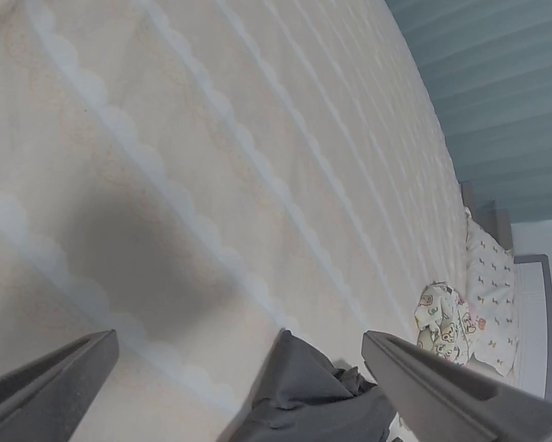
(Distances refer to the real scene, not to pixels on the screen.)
How much distance lies between pixel column 137, row 91 and pixel column 134, row 335, point to point?
14.6 centimetres
How far from the camera would you say pixel column 134, row 335 is?
13.0 centimetres
Pixel column 193, row 236 is how far from pixel column 27, row 214?
9.6 centimetres
What's the depth of pixel column 193, row 236 in this frame?
16.4 centimetres
the depth at pixel column 297, row 412?
20.2 centimetres
I want to know how far pixel column 137, row 91 is from the camera.
14.0 centimetres
Nearer to camera: pixel column 296, row 46, or pixel column 27, row 214?
pixel column 27, row 214
